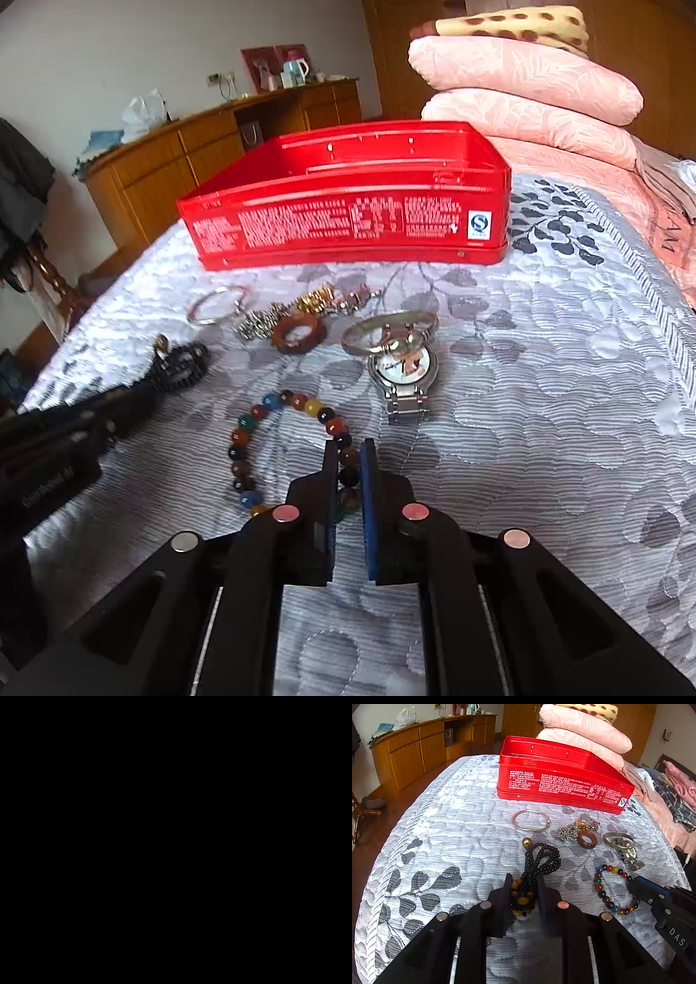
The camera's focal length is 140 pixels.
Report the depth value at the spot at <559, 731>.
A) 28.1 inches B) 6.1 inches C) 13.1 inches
A)

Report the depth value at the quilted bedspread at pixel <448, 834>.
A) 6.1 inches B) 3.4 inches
A)

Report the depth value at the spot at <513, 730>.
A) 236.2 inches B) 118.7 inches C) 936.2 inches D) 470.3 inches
B)

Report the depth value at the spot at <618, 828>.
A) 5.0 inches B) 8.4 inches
B)

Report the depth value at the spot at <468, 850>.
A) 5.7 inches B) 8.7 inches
A)

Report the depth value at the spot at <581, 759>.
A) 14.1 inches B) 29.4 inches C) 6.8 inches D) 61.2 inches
A)

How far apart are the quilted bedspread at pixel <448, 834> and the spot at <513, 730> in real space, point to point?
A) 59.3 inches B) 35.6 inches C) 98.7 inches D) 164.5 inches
D)

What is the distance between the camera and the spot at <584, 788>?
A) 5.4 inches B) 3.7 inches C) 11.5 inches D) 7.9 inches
D)

